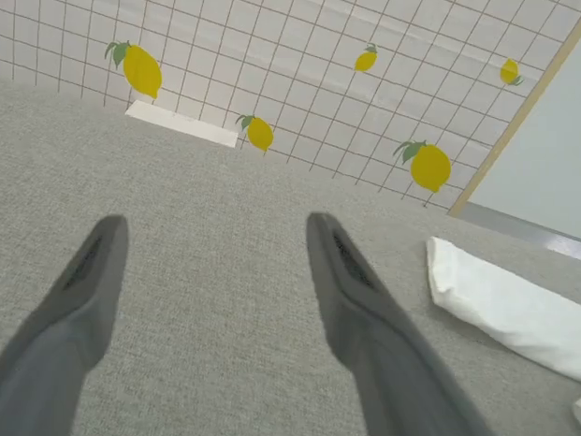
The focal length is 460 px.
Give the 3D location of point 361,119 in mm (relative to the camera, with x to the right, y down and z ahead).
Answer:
(129, -187, 897)

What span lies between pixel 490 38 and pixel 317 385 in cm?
76.7

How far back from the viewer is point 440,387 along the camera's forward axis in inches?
3.00

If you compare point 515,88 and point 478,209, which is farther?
point 478,209

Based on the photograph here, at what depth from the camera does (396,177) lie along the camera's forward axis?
3.169 ft

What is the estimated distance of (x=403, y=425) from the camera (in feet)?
0.244

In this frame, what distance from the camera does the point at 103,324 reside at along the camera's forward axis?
0.089 m

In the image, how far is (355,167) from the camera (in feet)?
3.128

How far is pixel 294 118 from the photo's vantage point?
2.945 ft

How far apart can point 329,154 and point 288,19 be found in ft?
0.895

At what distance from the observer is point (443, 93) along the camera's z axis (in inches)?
34.13

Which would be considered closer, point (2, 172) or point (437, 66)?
point (2, 172)

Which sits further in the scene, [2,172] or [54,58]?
[54,58]

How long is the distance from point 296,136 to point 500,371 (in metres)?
0.690

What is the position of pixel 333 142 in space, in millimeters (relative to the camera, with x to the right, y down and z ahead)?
(80, -149, 925)

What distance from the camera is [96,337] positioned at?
0.282 ft

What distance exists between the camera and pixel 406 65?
84.1cm

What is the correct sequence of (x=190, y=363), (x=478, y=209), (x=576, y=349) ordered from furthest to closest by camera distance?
(x=478, y=209) > (x=576, y=349) > (x=190, y=363)

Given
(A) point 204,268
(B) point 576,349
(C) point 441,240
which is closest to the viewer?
(A) point 204,268

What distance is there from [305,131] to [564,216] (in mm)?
721

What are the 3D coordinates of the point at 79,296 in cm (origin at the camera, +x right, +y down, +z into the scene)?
(-4.1, 1.5, 8.5)

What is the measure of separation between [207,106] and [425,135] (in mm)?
413
